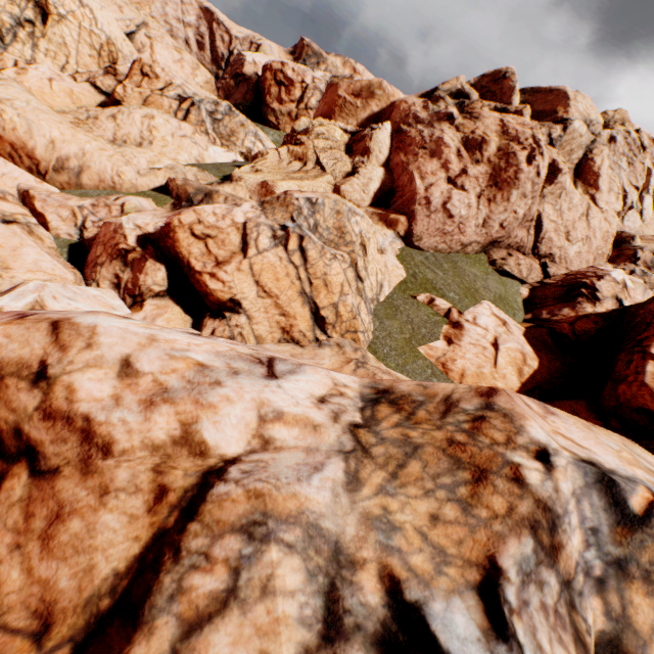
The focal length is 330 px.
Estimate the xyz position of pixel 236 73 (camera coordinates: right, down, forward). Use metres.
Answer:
(-18.53, -52.03, 67.00)

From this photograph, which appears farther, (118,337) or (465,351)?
(465,351)

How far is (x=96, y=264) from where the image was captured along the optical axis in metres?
8.29

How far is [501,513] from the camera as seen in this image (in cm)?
292

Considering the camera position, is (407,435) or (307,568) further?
(407,435)

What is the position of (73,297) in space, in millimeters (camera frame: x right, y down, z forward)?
(-5236, -600, 6742)

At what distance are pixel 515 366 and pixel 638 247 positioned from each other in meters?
16.4

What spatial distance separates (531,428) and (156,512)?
3.91m

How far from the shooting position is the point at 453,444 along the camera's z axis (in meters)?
3.51

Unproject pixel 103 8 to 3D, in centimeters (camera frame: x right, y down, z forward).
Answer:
(-2479, -3535, 3631)

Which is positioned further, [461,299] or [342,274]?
[461,299]

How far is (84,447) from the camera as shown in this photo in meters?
3.05

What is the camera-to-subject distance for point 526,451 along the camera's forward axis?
135 inches

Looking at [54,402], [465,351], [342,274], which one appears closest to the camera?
[54,402]

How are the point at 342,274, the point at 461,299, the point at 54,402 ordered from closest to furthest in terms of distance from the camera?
1. the point at 54,402
2. the point at 342,274
3. the point at 461,299

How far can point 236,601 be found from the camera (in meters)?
2.36

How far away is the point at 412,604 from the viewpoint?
7.89ft

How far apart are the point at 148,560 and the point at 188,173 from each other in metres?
12.7

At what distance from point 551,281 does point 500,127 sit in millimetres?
6992

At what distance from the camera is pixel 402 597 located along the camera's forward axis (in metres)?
2.44

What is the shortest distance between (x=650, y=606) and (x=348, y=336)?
279 inches

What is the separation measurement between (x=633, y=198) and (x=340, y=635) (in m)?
27.4

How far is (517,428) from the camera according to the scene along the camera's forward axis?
12.2 ft
